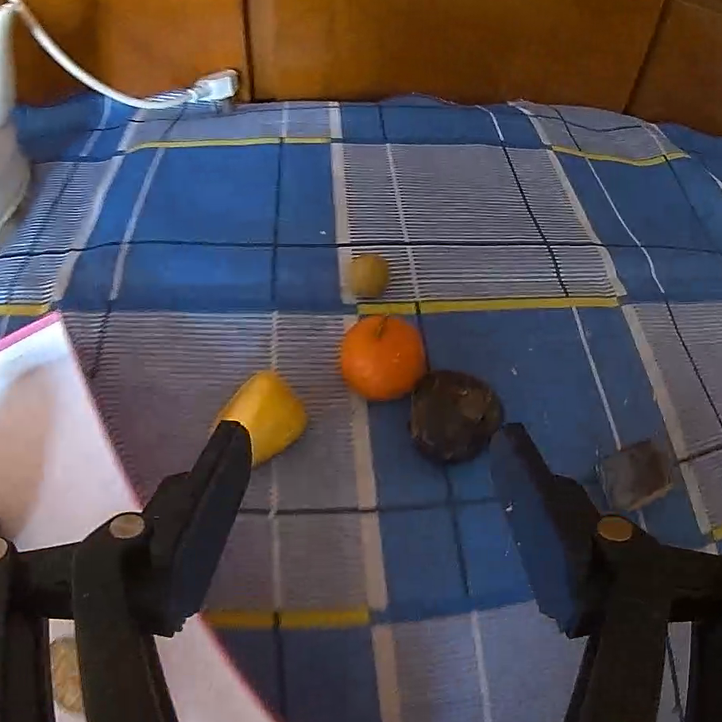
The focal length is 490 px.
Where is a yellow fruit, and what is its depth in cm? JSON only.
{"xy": [267, 414], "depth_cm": 19.2}
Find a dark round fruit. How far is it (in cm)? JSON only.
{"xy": [456, 417], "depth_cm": 20.5}
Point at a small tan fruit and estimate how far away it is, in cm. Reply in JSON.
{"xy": [368, 274], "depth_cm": 25.8}
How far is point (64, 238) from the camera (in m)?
0.277
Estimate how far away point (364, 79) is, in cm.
40.5
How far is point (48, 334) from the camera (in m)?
0.205
